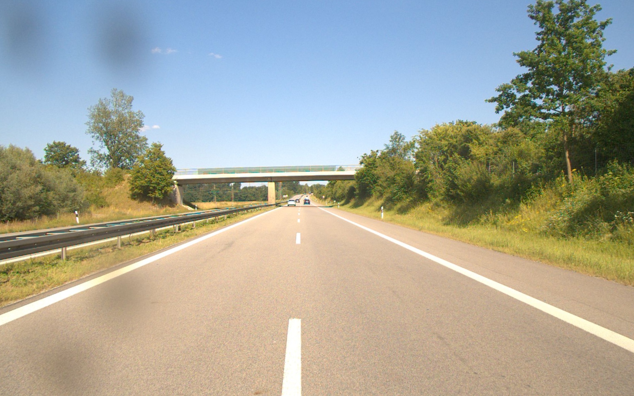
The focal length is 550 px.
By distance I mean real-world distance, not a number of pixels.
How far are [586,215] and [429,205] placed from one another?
21.5m

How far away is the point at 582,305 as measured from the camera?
7893 millimetres

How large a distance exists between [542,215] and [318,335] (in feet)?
70.9

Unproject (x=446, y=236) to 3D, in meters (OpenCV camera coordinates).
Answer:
(5.49, 1.55, 23.26)

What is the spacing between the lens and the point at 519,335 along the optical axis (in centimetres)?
621

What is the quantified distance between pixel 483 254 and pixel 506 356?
33.8 ft

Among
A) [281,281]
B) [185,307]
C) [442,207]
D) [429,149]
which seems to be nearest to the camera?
[185,307]

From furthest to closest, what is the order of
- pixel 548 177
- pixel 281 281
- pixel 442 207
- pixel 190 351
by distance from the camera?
pixel 442 207 → pixel 548 177 → pixel 281 281 → pixel 190 351

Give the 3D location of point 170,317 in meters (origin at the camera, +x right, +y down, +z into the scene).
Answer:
(-1.90, 1.47, 7.12)

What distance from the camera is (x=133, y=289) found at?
9.19 m

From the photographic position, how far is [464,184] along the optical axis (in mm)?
37501

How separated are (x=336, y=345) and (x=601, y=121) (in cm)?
2407

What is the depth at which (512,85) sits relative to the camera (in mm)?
25438

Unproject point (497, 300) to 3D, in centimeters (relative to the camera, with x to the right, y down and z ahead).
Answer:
(277, 149, 840)

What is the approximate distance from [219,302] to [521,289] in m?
5.03

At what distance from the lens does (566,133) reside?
25.9 metres

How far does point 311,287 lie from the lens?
9523 mm

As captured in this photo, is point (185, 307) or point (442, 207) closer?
point (185, 307)

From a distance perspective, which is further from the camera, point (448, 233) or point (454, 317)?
point (448, 233)

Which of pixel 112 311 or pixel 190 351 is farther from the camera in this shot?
pixel 112 311

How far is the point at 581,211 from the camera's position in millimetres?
21734

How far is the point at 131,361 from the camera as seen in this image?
5169 mm

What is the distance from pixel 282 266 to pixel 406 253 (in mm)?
4623
